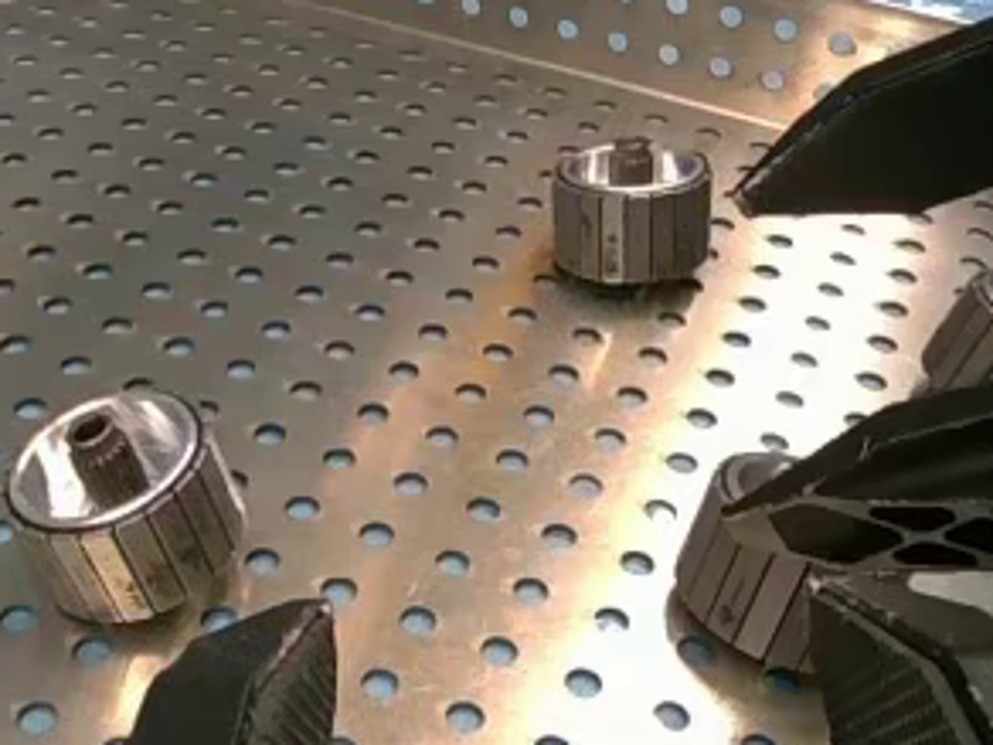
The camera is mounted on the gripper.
Q: Can I get the width of the metal roller @ (124, 501)?
A: Roughly 3.4 cm.
Q: What's the camera's distance to the metal roller @ (124, 501)?
A: Somewhere near 22.3 cm.
